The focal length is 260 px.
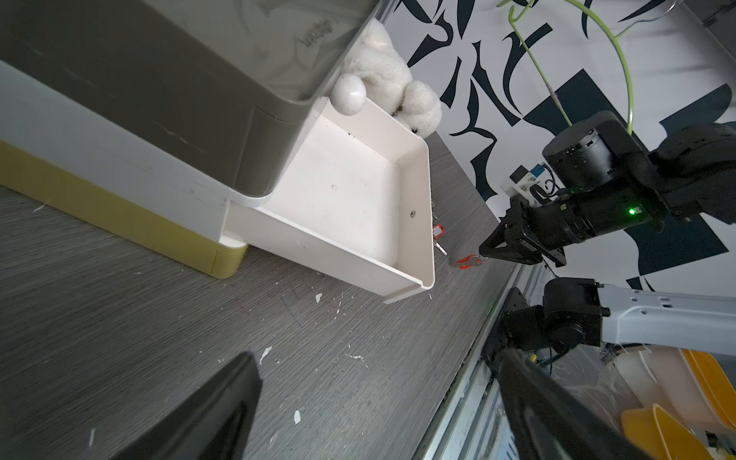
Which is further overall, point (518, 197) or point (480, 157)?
point (480, 157)

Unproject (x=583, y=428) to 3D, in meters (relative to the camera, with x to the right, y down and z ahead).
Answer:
(0.049, 0.046, 0.060)

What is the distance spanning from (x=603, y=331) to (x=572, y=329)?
1.37 inches

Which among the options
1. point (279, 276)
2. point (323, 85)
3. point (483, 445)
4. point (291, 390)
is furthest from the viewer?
point (483, 445)

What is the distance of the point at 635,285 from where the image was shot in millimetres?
595

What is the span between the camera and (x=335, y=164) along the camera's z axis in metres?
0.301

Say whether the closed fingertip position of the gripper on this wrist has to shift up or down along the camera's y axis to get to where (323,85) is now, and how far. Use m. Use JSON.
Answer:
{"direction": "up", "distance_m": 0.112}

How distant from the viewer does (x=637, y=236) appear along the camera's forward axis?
567mm

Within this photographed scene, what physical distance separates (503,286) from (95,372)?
0.594m

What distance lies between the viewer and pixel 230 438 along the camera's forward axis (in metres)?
0.083

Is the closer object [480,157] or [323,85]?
[323,85]

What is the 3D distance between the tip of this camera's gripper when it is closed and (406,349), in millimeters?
270

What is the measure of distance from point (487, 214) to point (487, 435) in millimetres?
436

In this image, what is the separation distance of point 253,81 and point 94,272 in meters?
0.225

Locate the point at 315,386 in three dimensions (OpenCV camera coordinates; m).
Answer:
(-0.060, 0.156, 0.259)

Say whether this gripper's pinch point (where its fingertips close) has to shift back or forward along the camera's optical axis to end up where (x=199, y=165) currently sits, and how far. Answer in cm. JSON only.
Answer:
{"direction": "forward", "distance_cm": 4.4}

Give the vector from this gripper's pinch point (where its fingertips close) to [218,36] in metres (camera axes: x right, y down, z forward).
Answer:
(-0.062, -0.119, 0.005)

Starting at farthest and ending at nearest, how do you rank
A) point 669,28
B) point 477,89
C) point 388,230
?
1. point 477,89
2. point 669,28
3. point 388,230

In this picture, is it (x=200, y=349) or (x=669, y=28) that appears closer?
(x=200, y=349)

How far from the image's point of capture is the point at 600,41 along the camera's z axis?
1.662 ft

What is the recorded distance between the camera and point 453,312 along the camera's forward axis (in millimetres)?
420

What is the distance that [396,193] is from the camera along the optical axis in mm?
350

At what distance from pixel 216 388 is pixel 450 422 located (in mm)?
349

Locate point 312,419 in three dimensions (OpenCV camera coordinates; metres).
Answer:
(-0.060, 0.177, 0.245)

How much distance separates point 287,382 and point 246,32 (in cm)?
26.1

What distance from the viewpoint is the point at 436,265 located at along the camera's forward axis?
0.451 m

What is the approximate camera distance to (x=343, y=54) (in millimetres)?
157
